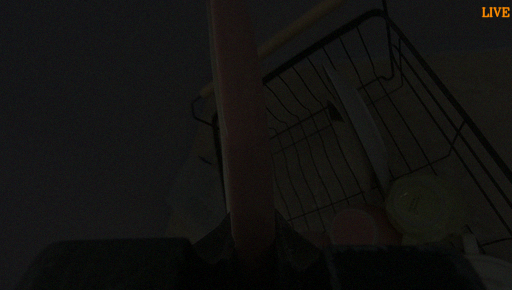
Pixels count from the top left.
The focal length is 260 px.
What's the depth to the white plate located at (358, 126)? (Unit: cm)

Approx. 28.0 centimeters.

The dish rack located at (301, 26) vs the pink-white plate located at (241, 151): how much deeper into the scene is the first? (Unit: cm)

Approx. 26.9 centimeters.

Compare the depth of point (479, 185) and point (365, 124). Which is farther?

Point (479, 185).

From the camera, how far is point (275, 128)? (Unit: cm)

Approx. 57.0 centimeters.

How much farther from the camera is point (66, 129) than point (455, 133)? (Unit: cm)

Approx. 10.6 centimeters.

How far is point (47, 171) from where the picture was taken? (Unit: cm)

Approx. 47.9 centimeters.

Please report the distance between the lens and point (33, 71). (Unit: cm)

Approx. 44.6 centimeters.

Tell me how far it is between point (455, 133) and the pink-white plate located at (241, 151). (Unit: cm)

Approx. 42.8 centimeters.

